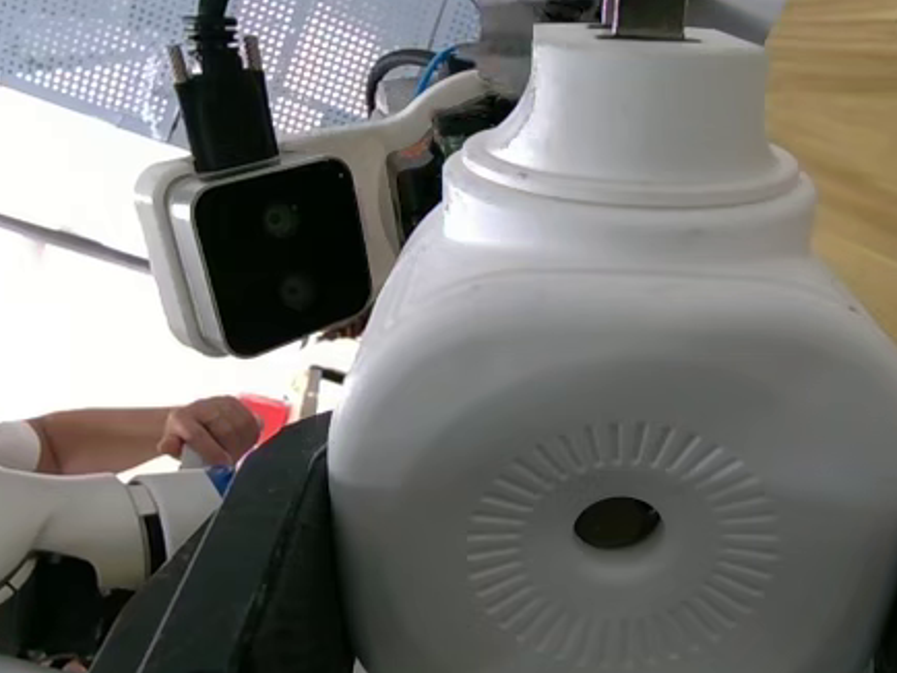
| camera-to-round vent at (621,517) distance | 0.079 m |
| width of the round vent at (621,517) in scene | 0.029 m |
